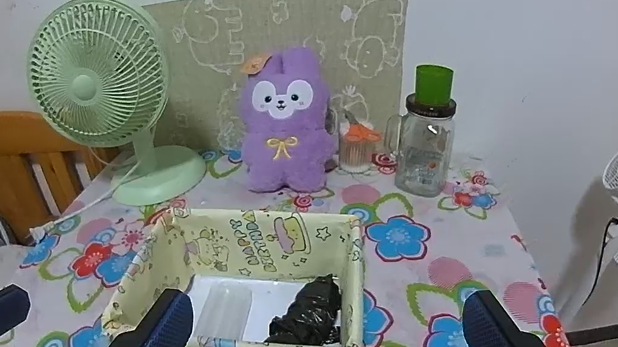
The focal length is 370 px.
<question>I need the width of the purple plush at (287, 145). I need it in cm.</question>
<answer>12.2 centimeters</answer>
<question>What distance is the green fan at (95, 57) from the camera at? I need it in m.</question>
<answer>0.370 meters</answer>
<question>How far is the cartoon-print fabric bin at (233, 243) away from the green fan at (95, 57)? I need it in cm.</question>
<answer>28.6 centimeters</answer>
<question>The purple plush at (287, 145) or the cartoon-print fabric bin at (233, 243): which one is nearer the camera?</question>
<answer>the cartoon-print fabric bin</answer>
